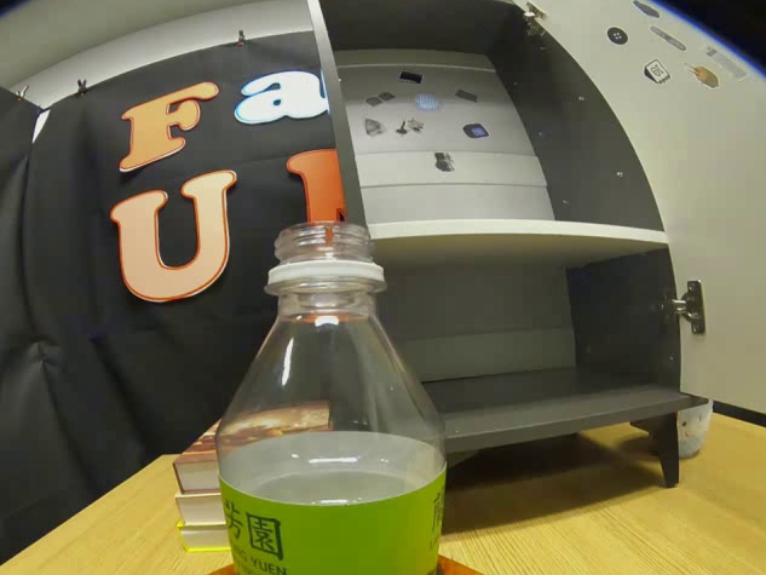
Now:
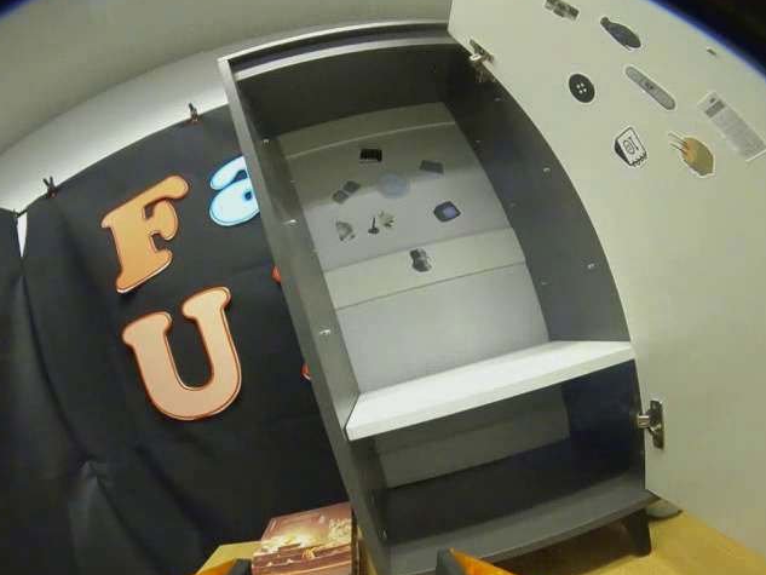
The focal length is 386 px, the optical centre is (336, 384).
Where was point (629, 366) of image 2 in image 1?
[662, 252]
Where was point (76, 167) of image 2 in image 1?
[113, 73]
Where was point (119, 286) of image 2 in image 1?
[122, 166]
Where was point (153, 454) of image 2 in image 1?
[109, 346]
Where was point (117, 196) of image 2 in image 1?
[146, 95]
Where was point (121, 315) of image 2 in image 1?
[116, 194]
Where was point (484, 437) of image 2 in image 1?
[486, 342]
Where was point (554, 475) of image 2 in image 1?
[567, 380]
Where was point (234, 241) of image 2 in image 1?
[252, 136]
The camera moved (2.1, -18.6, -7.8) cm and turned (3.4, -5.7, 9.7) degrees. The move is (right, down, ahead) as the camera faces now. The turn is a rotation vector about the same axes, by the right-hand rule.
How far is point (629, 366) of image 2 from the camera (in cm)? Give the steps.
In image 1: (662, 252)
Lens distortion: too large to triangulate
Depth by eye: about 35.6 cm
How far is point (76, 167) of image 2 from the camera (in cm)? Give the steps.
In image 1: (113, 73)
Lens distortion: too large to triangulate
Depth by eye: about 89.6 cm
